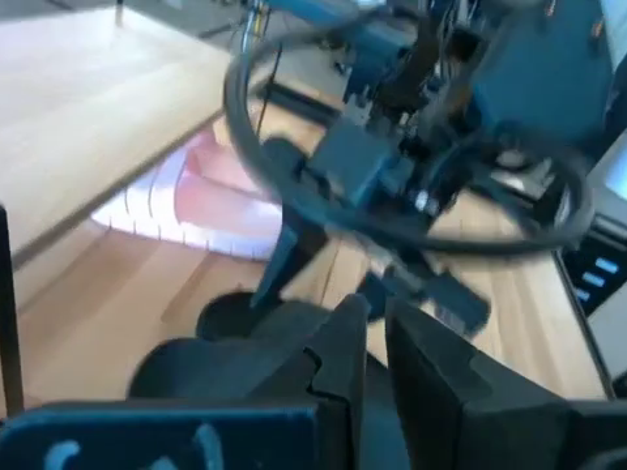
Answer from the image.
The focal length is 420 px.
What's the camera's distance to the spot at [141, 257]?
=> I'd say 0.421 m.
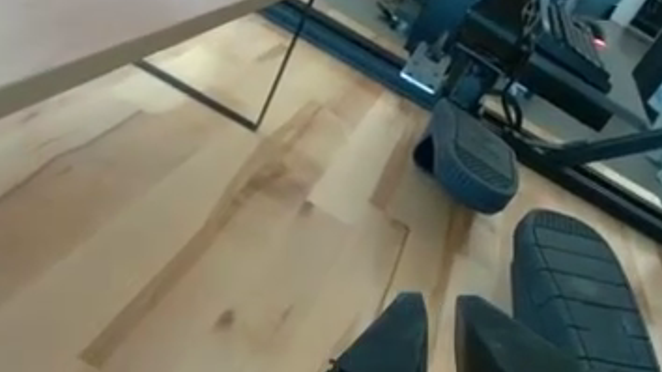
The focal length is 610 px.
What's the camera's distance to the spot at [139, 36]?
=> I'd say 0.253 m.
